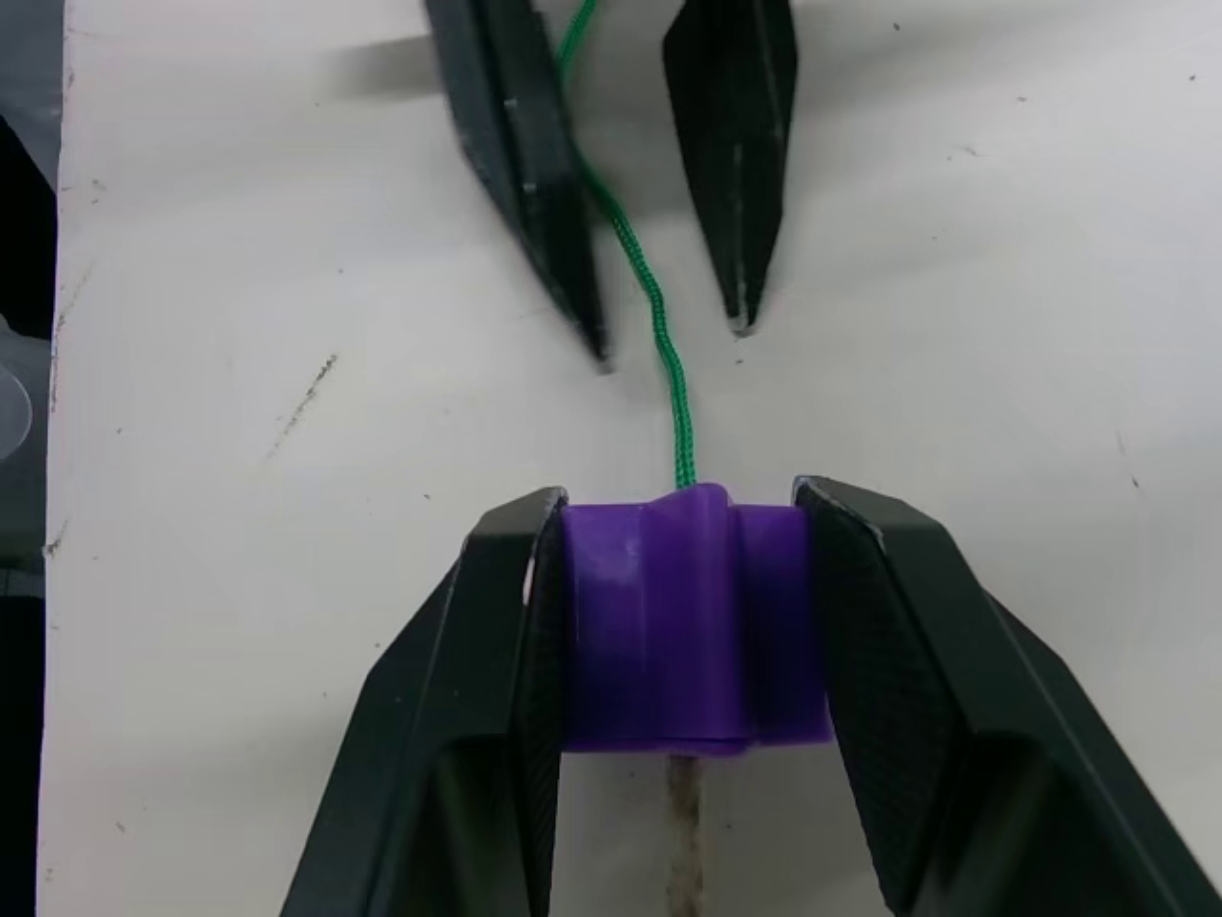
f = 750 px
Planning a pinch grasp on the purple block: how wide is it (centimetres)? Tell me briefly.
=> About 2.8 cm across.
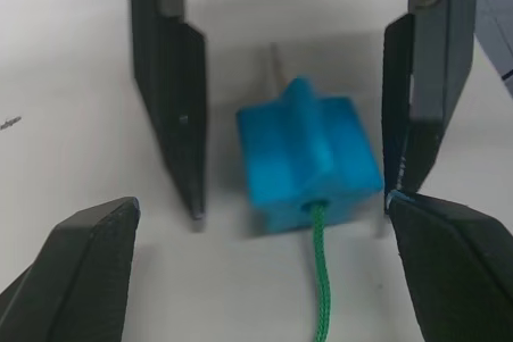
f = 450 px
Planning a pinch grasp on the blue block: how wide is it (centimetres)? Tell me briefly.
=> About 3.1 cm across.
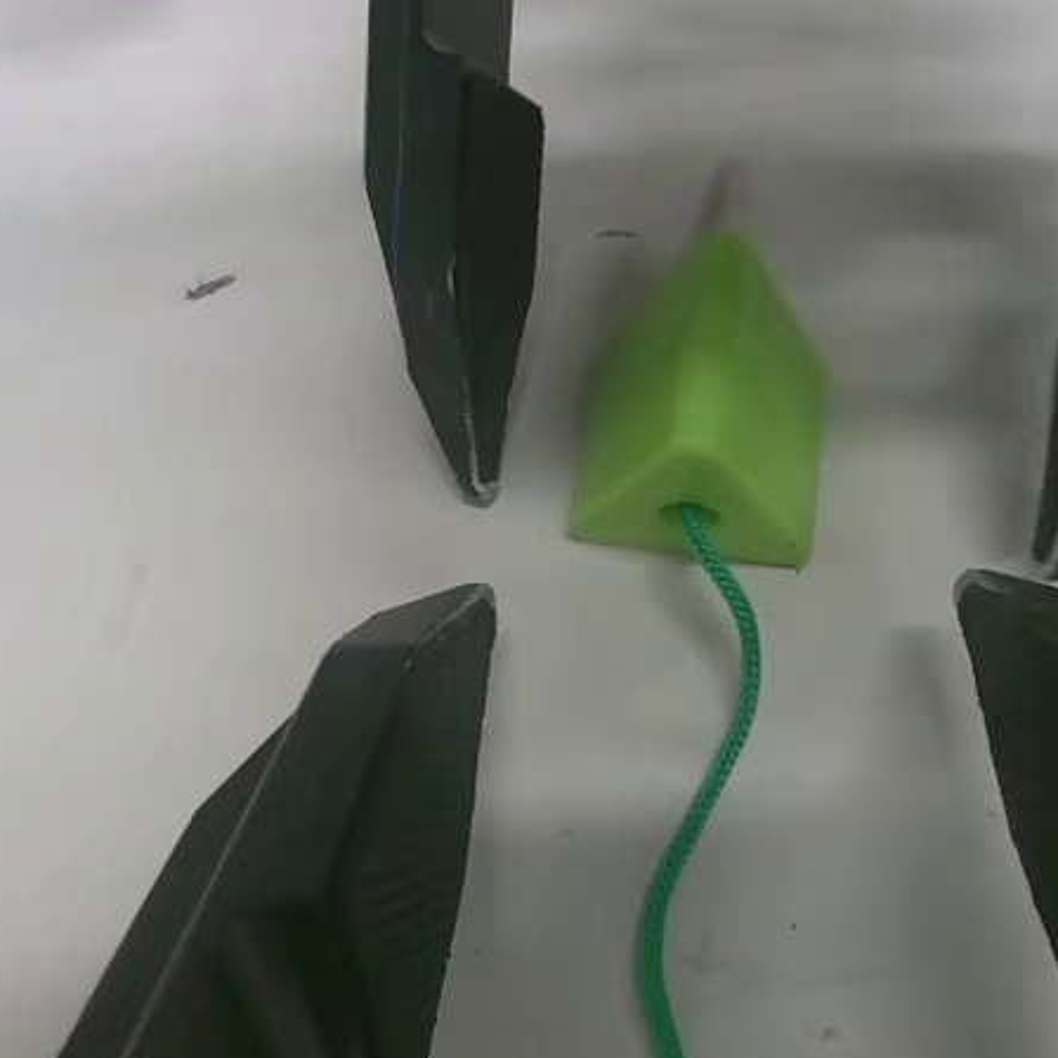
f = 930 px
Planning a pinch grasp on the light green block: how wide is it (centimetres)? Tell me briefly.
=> About 3.1 cm across.
